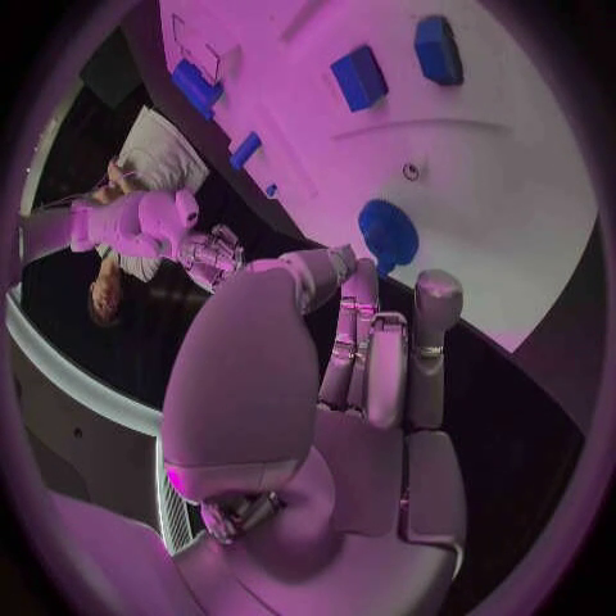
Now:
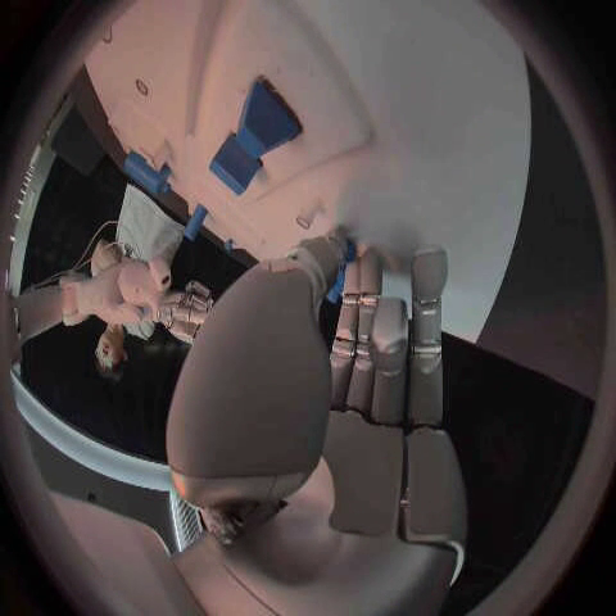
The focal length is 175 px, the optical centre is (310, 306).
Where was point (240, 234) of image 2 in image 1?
[291, 179]
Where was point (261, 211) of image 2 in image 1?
[334, 153]
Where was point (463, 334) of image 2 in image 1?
[501, 341]
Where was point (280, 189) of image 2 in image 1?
[378, 132]
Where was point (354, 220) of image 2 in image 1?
[450, 191]
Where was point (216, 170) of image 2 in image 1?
[338, 72]
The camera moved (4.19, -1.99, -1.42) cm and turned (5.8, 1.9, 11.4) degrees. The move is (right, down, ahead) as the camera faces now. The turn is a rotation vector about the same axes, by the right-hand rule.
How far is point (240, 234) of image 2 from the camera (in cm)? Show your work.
Same point in image 1: (291, 179)
Lens distortion: too large to triangulate
Depth by eye ≈ 23.6 cm
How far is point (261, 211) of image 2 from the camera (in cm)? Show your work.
Same point in image 1: (334, 153)
Lens distortion: too large to triangulate
Depth by eye ≈ 14.7 cm
